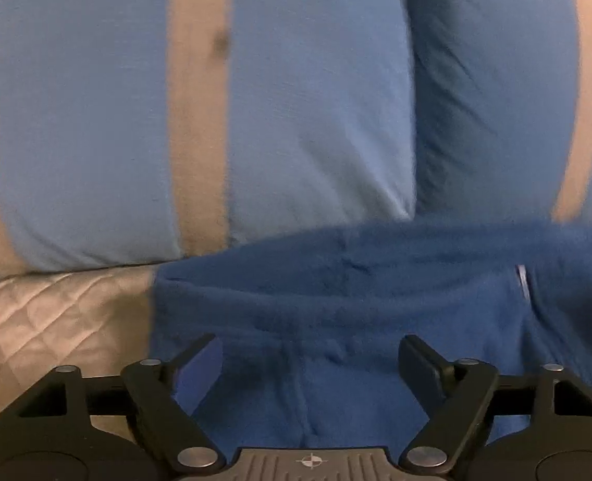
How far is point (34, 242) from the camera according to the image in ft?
0.789

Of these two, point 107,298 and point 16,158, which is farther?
point 107,298

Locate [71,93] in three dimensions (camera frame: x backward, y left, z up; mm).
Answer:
(-206, 146, 96)

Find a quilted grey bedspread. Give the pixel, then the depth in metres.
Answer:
(44,323), 0.278 metres

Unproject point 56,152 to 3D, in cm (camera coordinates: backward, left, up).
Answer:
(-21.8, 16.1, 6.0)

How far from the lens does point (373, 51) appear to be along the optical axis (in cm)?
24.7

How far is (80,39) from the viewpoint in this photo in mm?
195

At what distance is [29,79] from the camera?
7.60 inches

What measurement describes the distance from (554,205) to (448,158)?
5.09 inches

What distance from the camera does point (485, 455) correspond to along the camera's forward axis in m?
0.054

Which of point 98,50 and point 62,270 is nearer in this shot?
point 98,50

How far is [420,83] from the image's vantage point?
0.272 m

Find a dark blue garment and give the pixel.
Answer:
(367, 323)

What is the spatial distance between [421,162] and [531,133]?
0.362 ft

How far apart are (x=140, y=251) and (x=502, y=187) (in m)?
0.309

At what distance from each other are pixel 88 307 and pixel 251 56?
23.7cm

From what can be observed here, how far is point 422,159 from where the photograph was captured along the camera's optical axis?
295 mm

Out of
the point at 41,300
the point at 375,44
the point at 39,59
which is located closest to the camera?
the point at 39,59

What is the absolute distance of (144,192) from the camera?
0.808ft
